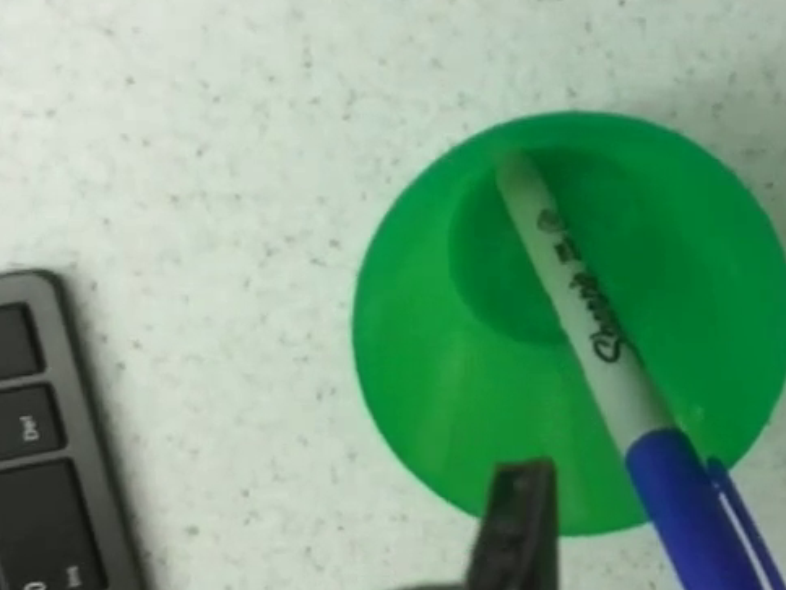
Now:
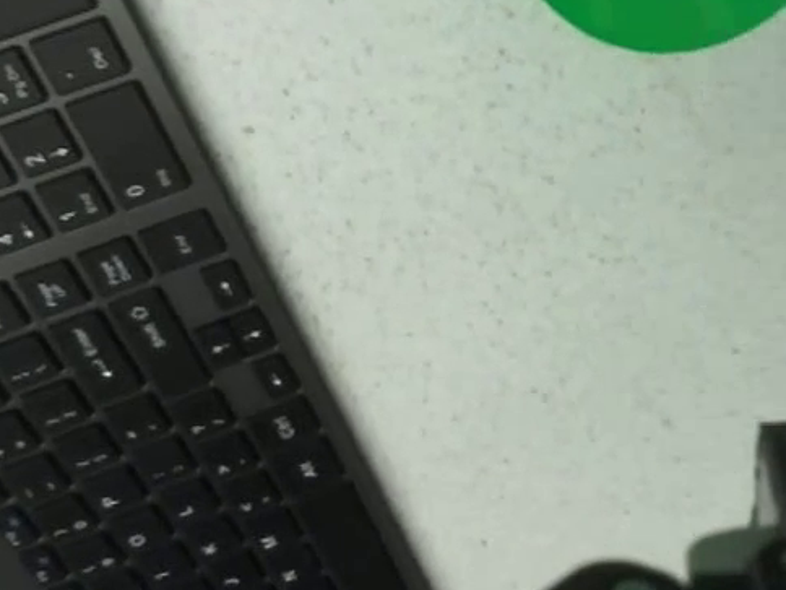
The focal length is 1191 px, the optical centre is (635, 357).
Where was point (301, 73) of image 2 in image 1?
[267, 474]
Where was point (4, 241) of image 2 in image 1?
out of view
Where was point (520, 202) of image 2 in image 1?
out of view
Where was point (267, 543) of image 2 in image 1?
out of view
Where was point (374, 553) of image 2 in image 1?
out of view
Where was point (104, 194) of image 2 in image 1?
out of view
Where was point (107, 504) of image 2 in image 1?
out of view
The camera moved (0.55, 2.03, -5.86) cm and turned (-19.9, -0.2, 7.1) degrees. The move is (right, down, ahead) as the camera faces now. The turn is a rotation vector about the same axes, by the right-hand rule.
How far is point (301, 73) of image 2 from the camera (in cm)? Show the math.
In image 1: (267, 474)
Lens distortion: small
With the camera's turn undone = (267, 474) rotated by (19.9, 0.2, -7.1) degrees = (256, 101)
Shift in x = 256 − 301 = -45 px
Pixels from centre = 256 − 635 = -379 px
Depth = (focal length × move right − pixels from centre × move ahead) / shift = (1191 × 0.55 − (-379) × (-5.86)) / (-45) = (655.05 − 2220.94) / (-45) = -1565.89 / (-45) = 34.8 cm
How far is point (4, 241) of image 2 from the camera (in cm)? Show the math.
In image 1: out of view, so can't triangulate
Depth ≈ 34.5 cm
